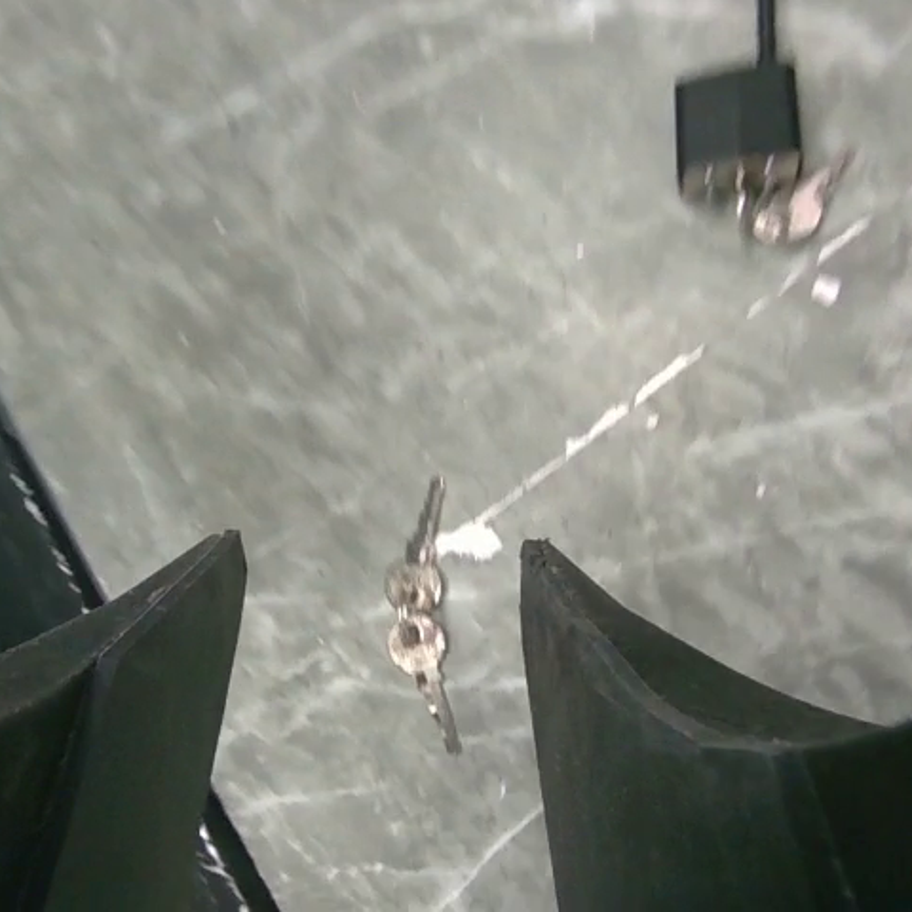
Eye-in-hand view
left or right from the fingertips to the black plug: Right.
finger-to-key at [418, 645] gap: 13 centimetres.
